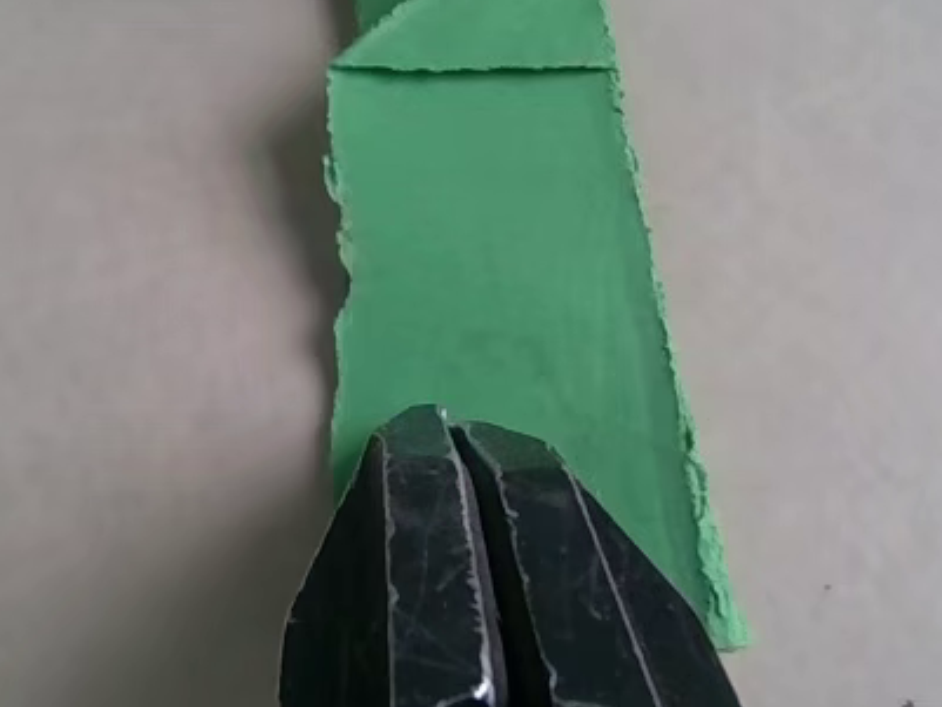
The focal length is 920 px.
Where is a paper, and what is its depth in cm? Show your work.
Position in the image: (501, 304)
Edges: (348, 267), (640, 203)
Size in pixels = √((640 − 348)² + (267 − 203)²) = 299 px
Actual size ≈ 3.9 cm
Distance = focal length × actual size ÷ size in pixels = 920 × 3.9 ÷ 299 = 12.0 cm
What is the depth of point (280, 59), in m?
0.140
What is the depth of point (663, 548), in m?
0.101
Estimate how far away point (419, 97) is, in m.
0.125
